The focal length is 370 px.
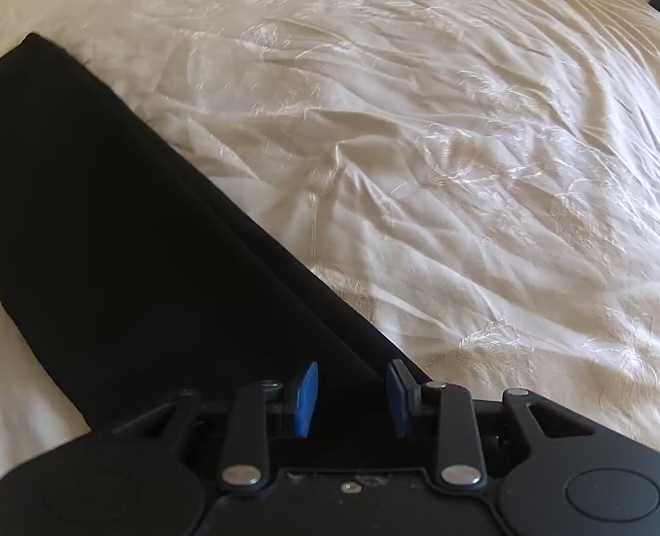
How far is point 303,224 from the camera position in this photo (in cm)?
21.3

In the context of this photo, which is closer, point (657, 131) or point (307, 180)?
point (307, 180)

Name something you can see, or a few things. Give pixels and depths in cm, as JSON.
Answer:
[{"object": "wrinkled cream bedspread", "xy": [493, 173], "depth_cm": 23.7}, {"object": "pants", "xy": [107, 228], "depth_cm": 19.0}]

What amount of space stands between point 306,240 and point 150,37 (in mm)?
313

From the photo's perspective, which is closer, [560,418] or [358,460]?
[560,418]

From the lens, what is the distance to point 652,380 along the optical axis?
0.16m

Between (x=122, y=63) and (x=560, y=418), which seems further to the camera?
(x=122, y=63)

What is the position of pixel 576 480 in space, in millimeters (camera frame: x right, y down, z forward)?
(42, 37, 46)

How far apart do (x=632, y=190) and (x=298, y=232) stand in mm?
287

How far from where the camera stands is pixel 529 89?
11.74 inches

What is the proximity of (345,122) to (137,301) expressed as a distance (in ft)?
0.57

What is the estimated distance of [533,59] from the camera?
1.089 feet

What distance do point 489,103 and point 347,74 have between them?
4.89 inches

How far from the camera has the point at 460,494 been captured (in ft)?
0.16

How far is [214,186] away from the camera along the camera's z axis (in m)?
0.21

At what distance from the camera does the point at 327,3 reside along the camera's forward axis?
0.35m

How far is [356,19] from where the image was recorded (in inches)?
13.15

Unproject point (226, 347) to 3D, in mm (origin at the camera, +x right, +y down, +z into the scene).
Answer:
(-44, 33, 151)
